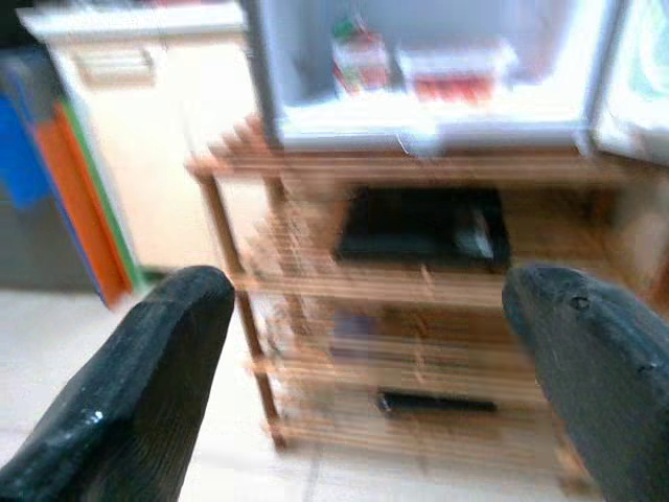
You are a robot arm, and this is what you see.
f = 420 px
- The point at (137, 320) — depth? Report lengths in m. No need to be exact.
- Approximately 0.07 meters.
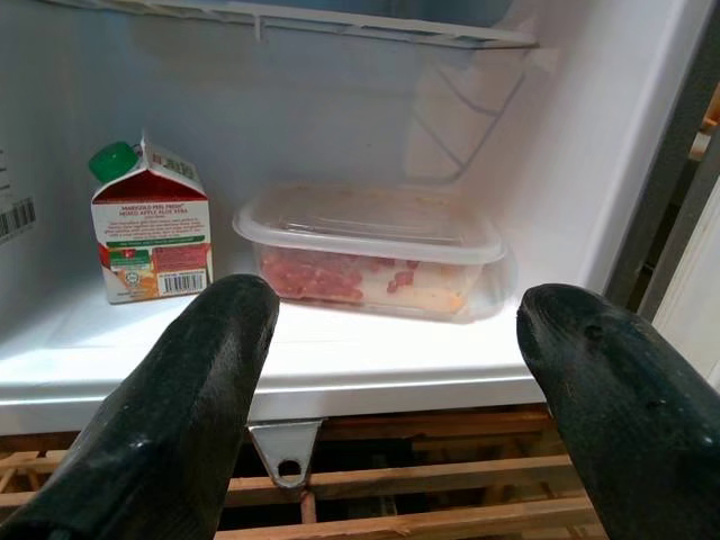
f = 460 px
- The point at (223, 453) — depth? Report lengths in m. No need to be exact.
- Approximately 0.07 meters.
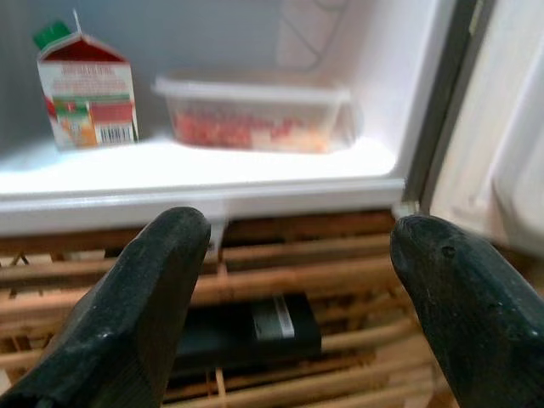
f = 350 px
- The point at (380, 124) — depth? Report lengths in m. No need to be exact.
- Approximately 0.33 meters.
